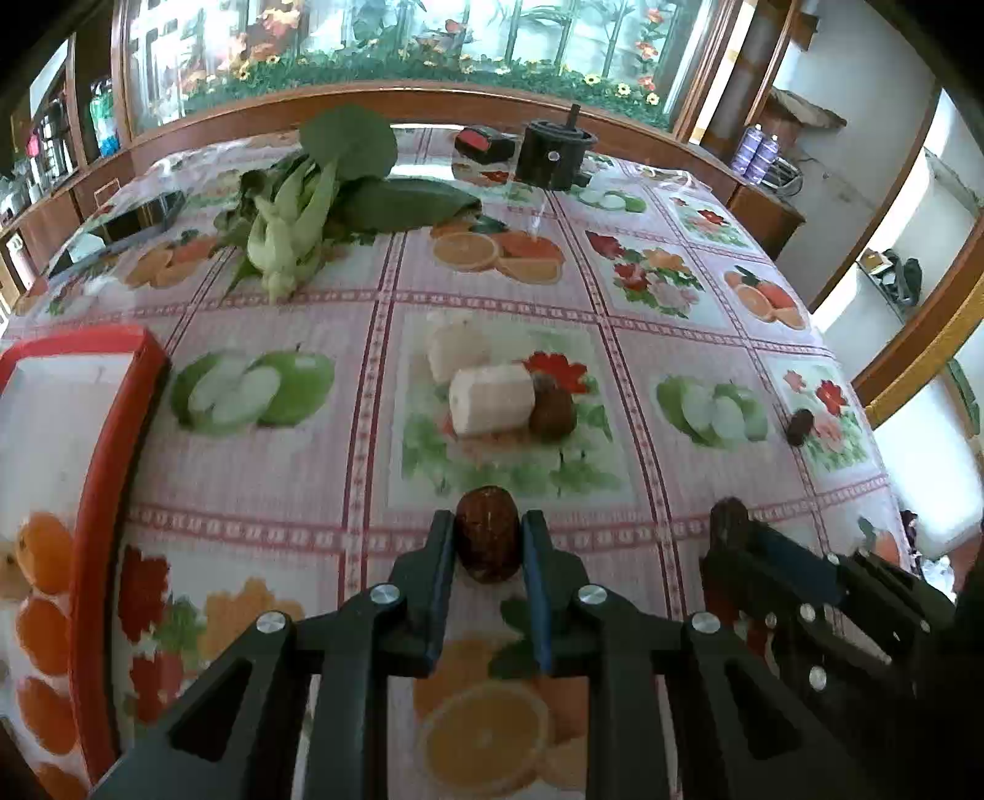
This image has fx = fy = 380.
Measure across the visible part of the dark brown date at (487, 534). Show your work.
Real size: about 3.2 cm
Opposite edges: (486, 485), (489, 584)
Size in pixels = sqrt((489 - 486)^2 + (584 - 485)^2) = 99 px
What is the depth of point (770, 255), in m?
1.06
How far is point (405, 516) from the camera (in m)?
0.13
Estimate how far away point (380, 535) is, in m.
0.12
